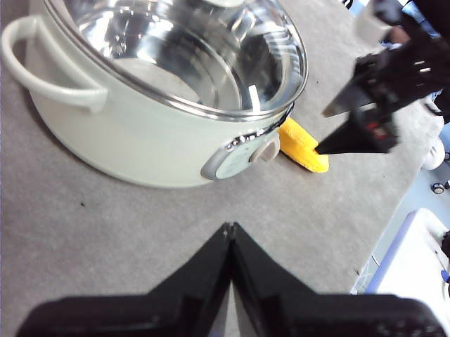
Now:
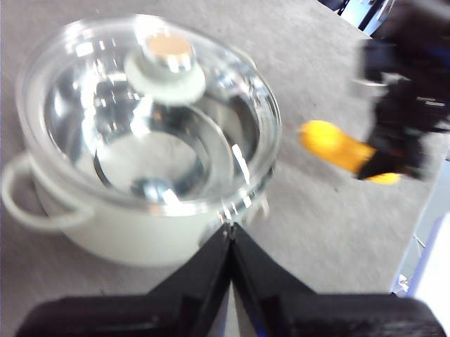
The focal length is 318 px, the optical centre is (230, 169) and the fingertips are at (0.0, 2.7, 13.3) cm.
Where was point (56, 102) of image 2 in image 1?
out of view
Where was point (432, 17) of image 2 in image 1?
out of view
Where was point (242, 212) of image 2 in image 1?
[256, 140]
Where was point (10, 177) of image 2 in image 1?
[15, 29]
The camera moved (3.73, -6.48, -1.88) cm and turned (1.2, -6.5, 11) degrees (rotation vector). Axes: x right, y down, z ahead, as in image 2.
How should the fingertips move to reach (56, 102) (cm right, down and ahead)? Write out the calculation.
In image 1: out of view, so can't triangulate
Estimated depth ~ 30.3 cm
Right of the camera ~ -16.4 cm
Down from the camera ~ -6.3 cm
Offset = (right, down, depth) - fingertips = (-16.4, -6.3, 30.3) - (0.0, 2.7, 13.3) = (-16.4, -9.0, 17.0) cm
Between the fingers? no
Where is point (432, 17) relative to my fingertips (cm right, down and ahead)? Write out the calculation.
In image 1: out of view, so can't triangulate
Estimated depth ~ 27.0 cm
Right of the camera = (x - centre x) * depth / focal length = (432 - 230) * 27.0 / 318 = 17.2 cm
Down from the camera = (y - centre y) * depth / focal length = (17 - 169) * 27.0 / 318 = -12.9 cm
Offset = (right, down, depth) - fingertips = (17.2, -12.9, 27.0) - (0.0, 2.7, 13.3) = (17.2, -15.6, 13.7) cm
Between the fingers? no
